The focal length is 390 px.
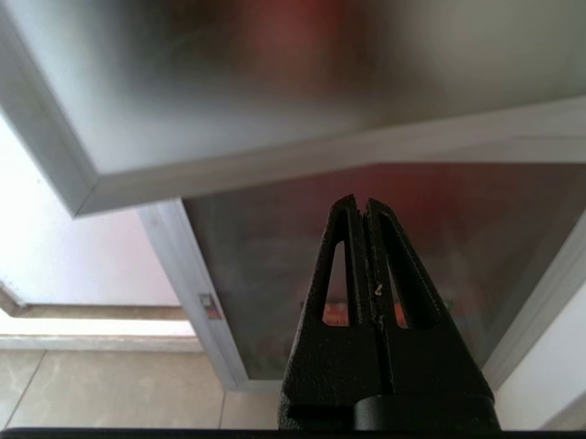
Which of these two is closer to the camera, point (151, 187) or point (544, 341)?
point (151, 187)

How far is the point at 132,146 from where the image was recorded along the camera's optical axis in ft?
1.054

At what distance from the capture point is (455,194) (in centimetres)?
51.1

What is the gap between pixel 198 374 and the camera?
1249 millimetres

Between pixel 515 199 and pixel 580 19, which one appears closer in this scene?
pixel 580 19

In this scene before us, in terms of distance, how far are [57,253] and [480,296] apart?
38.56 inches

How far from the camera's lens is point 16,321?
48.53 inches

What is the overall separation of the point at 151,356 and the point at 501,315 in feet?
3.446

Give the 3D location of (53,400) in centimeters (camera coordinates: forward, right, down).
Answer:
(122.2, -69.7, 53.2)

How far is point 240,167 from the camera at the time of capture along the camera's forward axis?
343mm

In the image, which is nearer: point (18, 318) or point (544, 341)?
point (544, 341)

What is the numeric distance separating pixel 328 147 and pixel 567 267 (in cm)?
50.4

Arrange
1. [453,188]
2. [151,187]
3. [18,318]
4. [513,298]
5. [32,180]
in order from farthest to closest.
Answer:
[18,318]
[32,180]
[513,298]
[453,188]
[151,187]

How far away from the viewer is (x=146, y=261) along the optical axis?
1035 mm

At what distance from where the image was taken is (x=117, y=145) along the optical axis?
31.7cm

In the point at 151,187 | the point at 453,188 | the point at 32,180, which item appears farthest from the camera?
the point at 32,180

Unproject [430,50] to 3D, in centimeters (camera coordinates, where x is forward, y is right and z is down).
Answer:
(38.0, 13.5, -16.7)

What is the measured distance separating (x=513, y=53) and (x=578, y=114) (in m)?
0.114

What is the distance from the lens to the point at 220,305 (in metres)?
0.746

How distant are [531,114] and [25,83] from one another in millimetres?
459

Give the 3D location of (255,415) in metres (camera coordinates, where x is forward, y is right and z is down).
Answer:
(1.131, -0.104, 0.554)

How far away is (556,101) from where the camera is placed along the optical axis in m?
0.408

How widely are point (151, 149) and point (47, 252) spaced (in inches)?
34.19
